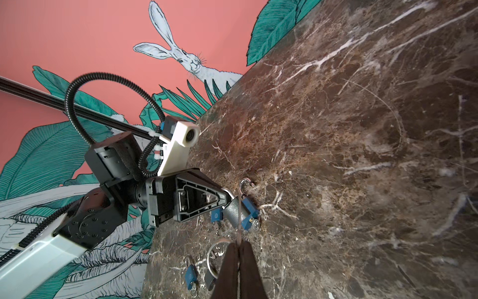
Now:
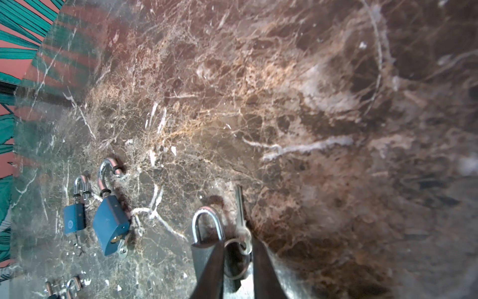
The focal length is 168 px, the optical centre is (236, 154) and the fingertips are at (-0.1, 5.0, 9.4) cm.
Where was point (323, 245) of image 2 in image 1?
[379, 212]
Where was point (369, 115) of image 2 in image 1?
[397, 153]
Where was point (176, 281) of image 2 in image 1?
[290, 243]
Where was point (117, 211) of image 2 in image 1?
[252, 205]
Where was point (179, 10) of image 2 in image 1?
[295, 107]
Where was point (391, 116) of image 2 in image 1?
[407, 153]
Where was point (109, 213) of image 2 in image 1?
[250, 204]
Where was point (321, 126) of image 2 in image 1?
[375, 158]
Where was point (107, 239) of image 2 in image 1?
[248, 219]
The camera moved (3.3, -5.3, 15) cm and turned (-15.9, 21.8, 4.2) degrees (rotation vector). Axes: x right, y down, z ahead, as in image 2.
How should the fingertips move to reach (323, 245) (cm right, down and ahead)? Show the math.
In image 1: (379, 212)
Lens distortion: small
Without the rotation = (379, 212) rotated by (15.9, -21.8, -4.2) degrees = (290, 151)
Shift in y = 151 - 245 = -94 px
Pixels from centre = 151 - 154 = -3 px
Depth = (focal length * move down - pixels from centre * move ahead) / shift = (168 * (-5.3) - (-3) * 15) / (-94) = (-890.4 - (-45)) / (-94) = -845.4 / (-94) = 9.0 cm
Right of the camera ~ 4.6 cm
Down from the camera ~ 4.5 cm
Offset = (right, down, depth) - fingertips = (4.6, 4.5, 9.0) - (-0.1, 5.0, 9.4) = (4.7, -0.5, -0.4) cm
Is that point where the fingertips would close? maybe
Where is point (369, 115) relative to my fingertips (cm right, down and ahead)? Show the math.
In image 1: (397, 153)
Lens distortion: small
Without the rotation = (397, 153) rotated by (15.9, -21.8, -4.2) degrees = (306, 103)
Shift in x = 306 - 369 = -63 px
Pixels from centre = 306 - 236 = 70 px
Depth = (focal length * move right - pixels from centre * move ahead) / shift = (168 * 3.3 - 70 * 15) / (-63) = (554.4 - 1050) / (-63) = -495.6 / (-63) = 7.9 cm
Right of the camera = (x - centre x) * depth / focal length = (369 - 236) * 7.9 / 168 = 6.3 cm
Down from the camera = (y - centre y) * depth / focal length = (115 - 154) * 7.9 / 168 = -1.8 cm
Offset = (right, down, depth) - fingertips = (6.3, -1.8, 7.9) - (-0.1, 5.0, 9.4) = (6.4, -6.8, -1.5) cm
Is that point where the fingertips would close? no
